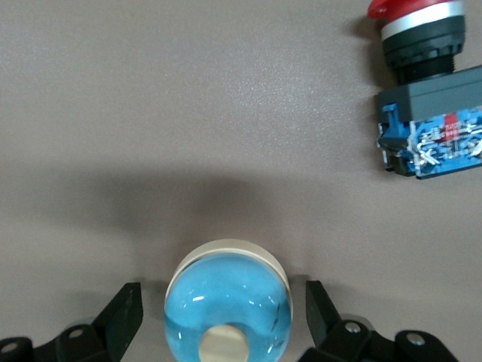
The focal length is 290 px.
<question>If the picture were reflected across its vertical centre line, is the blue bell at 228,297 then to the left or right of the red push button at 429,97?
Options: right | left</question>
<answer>right</answer>
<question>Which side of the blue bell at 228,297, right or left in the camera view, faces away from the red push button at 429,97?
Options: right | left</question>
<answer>left</answer>
